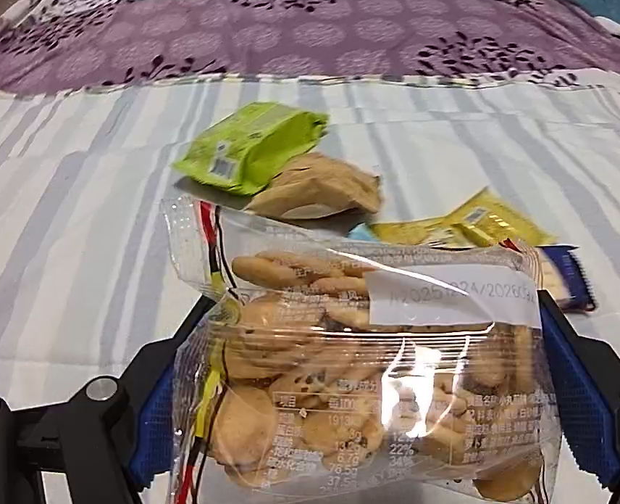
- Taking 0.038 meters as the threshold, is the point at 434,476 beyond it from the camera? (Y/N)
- Y
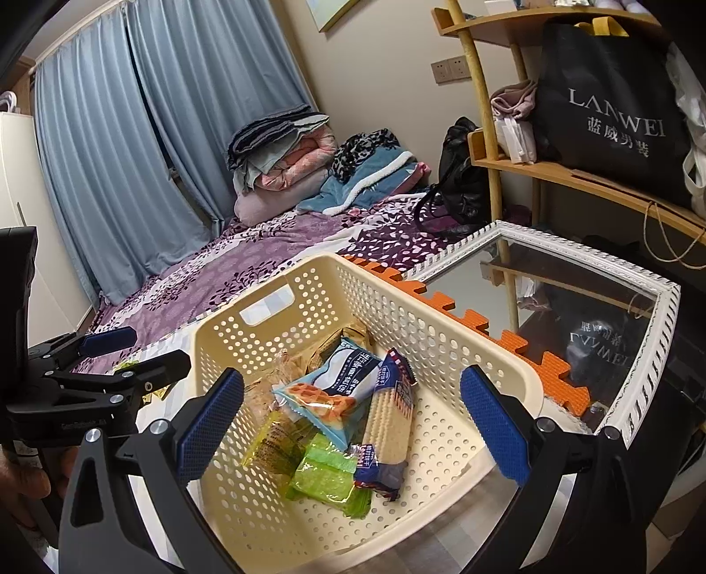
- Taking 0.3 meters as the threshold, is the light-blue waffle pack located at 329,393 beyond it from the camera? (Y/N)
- N
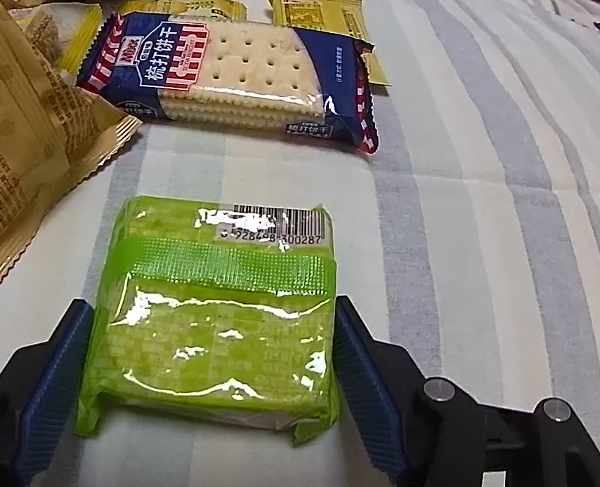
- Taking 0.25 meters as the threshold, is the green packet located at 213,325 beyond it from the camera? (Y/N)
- N
